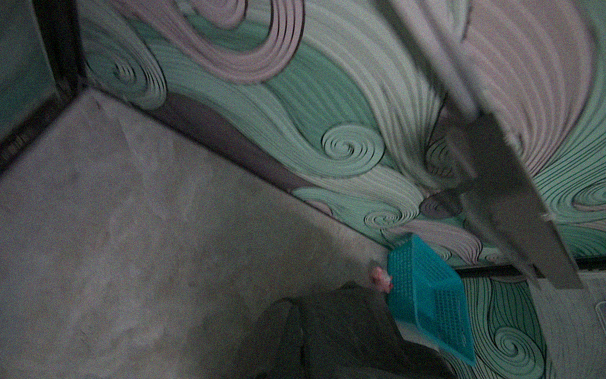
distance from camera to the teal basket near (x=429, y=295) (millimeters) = 811
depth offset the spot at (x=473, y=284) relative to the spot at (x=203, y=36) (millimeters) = 517
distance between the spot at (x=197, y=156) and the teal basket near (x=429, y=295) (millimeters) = 913
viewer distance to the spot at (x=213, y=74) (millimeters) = 333
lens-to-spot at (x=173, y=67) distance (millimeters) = 332
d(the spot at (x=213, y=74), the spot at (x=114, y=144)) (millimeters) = 193
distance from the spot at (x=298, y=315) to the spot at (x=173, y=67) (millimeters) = 391
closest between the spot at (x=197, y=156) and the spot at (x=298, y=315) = spot at (x=298, y=315)
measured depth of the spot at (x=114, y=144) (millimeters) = 341
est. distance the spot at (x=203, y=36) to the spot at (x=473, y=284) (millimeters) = 1085
